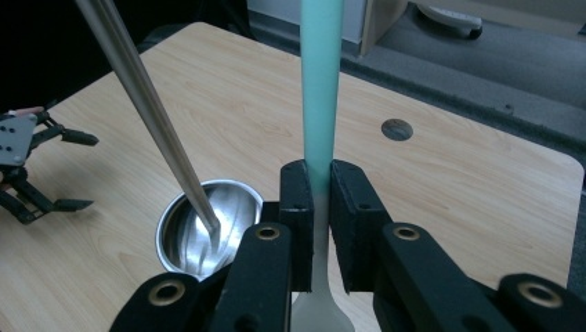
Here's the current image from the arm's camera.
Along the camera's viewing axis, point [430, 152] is 0.45 m out.
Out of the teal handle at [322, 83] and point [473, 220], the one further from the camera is point [473, 220].
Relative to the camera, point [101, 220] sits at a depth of 0.40 m.
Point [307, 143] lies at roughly 0.09 m from the camera.
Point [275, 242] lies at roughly 0.07 m from the camera.
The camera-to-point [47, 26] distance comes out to 1.31 m.
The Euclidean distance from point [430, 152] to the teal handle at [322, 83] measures 0.42 m.
